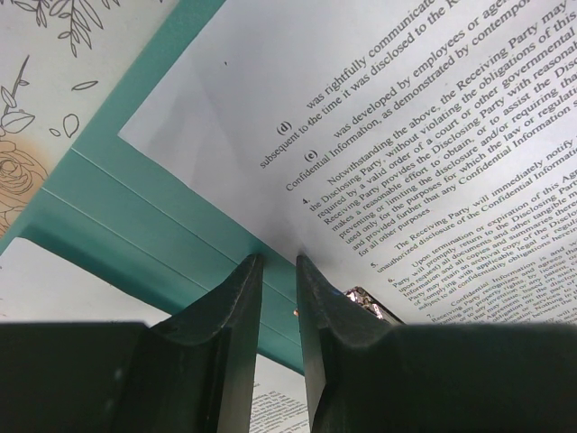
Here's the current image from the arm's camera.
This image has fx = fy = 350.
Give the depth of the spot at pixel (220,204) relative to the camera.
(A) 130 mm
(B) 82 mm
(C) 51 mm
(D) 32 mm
A
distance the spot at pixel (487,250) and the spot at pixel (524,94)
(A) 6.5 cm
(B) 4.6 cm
A
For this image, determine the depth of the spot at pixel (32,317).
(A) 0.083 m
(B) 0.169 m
B
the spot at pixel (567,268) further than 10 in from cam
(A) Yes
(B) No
B
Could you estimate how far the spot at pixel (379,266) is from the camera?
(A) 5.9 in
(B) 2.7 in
A
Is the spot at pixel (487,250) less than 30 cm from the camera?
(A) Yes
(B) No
A
